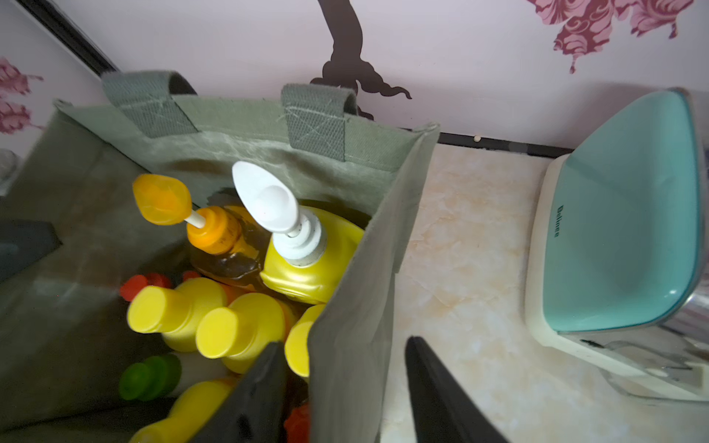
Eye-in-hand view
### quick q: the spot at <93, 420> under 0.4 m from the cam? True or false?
True.

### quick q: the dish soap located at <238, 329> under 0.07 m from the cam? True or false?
False.

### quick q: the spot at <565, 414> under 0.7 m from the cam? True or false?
True.

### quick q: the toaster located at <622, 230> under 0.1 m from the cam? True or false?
False.

